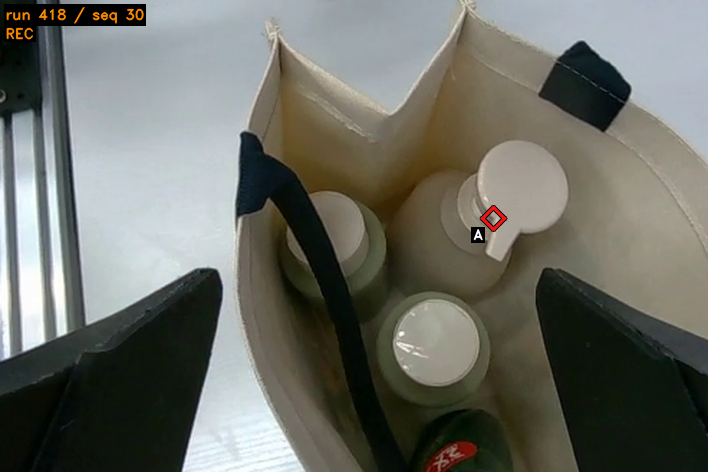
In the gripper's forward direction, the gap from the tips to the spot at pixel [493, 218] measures 97 millimeters.
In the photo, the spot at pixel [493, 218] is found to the right of the gripper.
